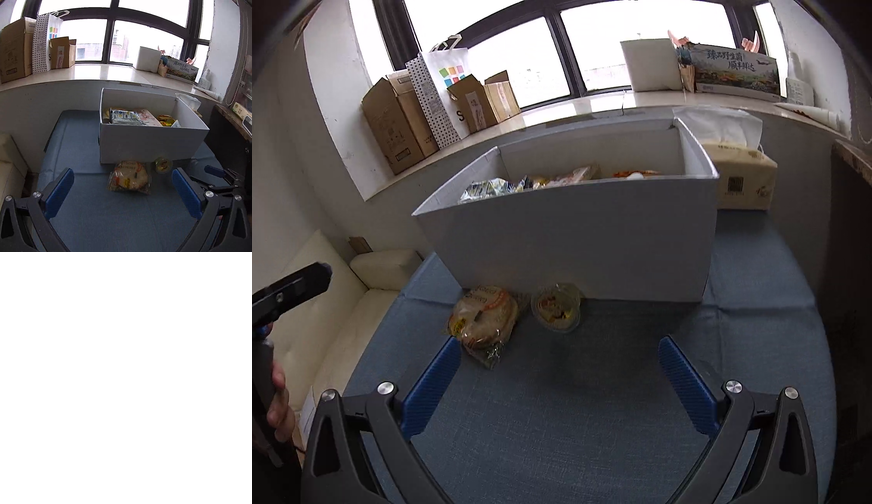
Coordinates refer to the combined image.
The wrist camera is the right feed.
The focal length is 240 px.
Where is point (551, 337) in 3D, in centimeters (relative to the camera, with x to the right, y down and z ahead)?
(-0.5, 6.2, 21.1)

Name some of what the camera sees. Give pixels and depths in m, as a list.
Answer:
- yellowish cup-like pack (557, 307): 0.201 m
- wrapper (484, 318): 0.225 m

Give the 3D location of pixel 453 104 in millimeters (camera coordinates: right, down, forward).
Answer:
(-366, -580, 635)

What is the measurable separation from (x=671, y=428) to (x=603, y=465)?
0.05 meters

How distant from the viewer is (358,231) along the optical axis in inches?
32.82

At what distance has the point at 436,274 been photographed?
345mm

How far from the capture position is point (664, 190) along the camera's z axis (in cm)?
12.9

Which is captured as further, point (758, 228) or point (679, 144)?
point (679, 144)

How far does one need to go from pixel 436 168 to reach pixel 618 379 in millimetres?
582

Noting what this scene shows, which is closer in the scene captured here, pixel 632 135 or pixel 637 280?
pixel 637 280

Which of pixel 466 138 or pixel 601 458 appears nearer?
pixel 601 458

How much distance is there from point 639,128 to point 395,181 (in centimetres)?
67.5

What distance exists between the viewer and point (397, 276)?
0.77 metres

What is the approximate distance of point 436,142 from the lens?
0.71 m

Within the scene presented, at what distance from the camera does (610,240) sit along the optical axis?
0.556 ft

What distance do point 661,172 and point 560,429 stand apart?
0.33 meters

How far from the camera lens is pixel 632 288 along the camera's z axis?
0.20 meters

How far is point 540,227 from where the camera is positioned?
0.594 feet
